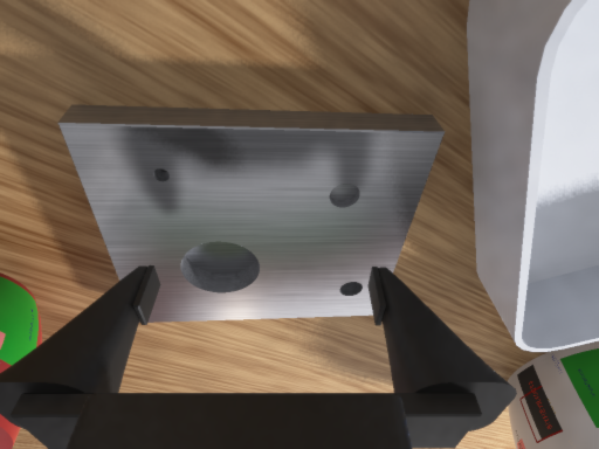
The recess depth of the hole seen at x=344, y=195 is 0.4 centimeters.
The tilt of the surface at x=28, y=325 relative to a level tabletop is 73 degrees.
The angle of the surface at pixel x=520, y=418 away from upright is 15 degrees.
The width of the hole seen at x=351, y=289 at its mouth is 1.1 centimeters.
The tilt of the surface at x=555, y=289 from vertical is 0 degrees.
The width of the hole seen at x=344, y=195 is 1.2 centimeters.
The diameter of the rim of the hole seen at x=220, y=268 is 3.5 centimeters.
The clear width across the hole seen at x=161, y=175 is 0.6 centimeters.
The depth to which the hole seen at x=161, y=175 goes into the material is 0.6 centimeters.
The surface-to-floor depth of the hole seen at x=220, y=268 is 1.2 centimeters.
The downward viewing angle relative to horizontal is 47 degrees.
